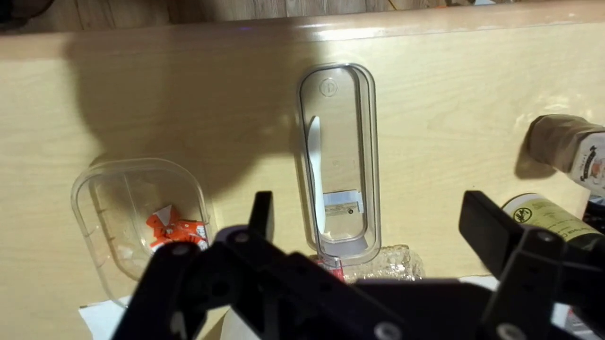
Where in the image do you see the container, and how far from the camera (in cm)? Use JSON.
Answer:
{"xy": [116, 203], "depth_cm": 43.8}

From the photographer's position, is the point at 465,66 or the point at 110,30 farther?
the point at 465,66

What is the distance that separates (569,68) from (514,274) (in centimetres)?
44.4

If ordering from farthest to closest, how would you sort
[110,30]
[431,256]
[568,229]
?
1. [431,256]
2. [568,229]
3. [110,30]

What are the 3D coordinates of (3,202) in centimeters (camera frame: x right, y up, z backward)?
(-37.0, -3.9, -42.5)

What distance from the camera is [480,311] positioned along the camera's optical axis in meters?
0.09

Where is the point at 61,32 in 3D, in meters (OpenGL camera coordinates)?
(-0.259, 0.147, -0.369)

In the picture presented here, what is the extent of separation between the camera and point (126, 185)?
43.0 centimetres

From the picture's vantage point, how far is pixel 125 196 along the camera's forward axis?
43.6 centimetres

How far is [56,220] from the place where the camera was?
440 mm

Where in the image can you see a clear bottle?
[387, 263]

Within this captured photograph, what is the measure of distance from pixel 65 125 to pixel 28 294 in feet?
0.87

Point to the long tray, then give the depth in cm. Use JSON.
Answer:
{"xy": [338, 146], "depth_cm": 42.9}

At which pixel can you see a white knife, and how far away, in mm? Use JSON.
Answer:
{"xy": [316, 165], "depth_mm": 433}

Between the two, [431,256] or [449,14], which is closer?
[449,14]

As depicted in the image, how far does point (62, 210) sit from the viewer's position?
436 millimetres

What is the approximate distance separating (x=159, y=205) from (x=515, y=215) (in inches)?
18.48

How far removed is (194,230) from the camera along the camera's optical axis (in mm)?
456

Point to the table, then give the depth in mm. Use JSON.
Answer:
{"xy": [472, 118], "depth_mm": 432}

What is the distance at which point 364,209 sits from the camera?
468mm

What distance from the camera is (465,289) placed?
0.09 m

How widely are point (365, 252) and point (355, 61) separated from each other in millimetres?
251
